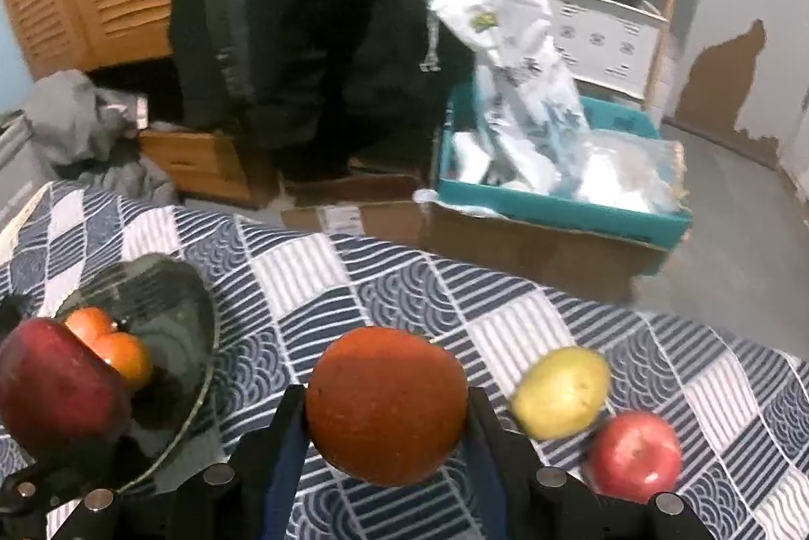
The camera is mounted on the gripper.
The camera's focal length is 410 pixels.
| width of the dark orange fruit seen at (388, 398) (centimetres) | 4.1 |
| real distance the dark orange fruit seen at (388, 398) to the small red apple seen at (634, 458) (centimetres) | 22.6 |
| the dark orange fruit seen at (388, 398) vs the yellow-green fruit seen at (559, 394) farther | yellow-green fruit |
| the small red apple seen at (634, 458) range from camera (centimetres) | 22.3 |
